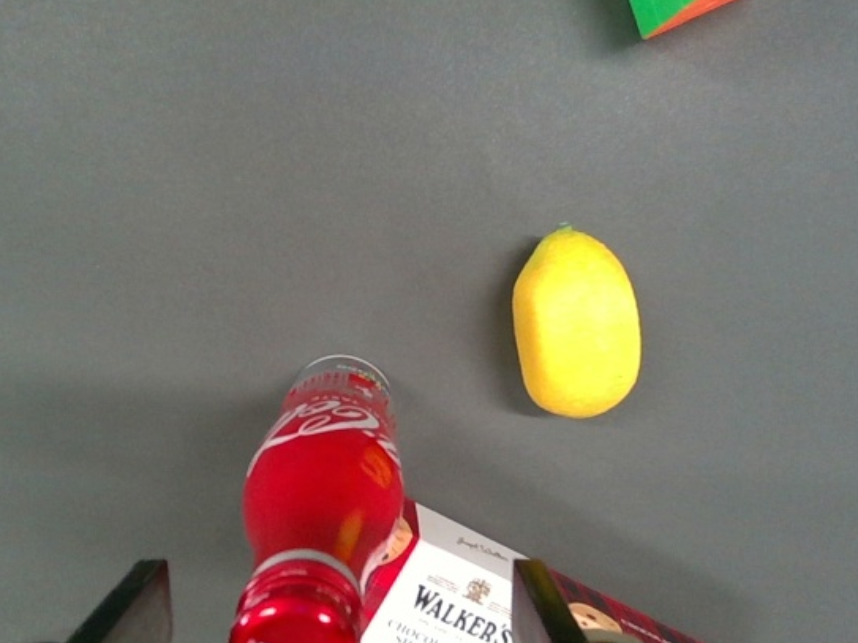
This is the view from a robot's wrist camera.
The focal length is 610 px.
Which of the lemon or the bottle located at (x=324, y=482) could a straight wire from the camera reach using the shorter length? the bottle
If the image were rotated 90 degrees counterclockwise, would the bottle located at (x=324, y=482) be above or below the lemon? below
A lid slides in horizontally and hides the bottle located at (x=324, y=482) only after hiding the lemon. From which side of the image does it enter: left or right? right
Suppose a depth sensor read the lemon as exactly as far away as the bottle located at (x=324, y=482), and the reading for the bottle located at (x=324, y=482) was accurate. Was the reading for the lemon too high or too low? too low
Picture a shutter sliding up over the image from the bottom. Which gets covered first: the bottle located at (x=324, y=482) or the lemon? the bottle
